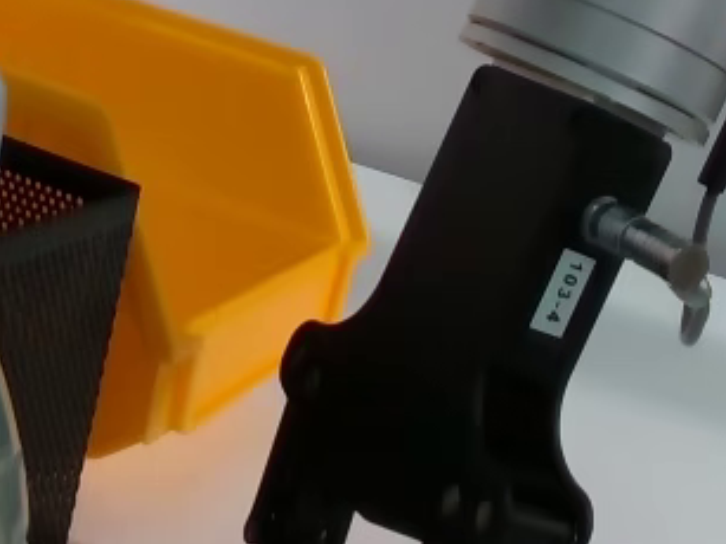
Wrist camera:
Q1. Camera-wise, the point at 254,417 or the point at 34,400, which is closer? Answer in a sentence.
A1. Between the point at 254,417 and the point at 34,400, the one more in the foreground is the point at 34,400.

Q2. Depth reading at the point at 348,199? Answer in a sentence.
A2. As far as I can tell, the point at 348,199 is 51.0 centimeters from the camera.

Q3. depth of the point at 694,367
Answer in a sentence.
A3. From the viewpoint of this photo, the point at 694,367 is 63.8 centimeters away.

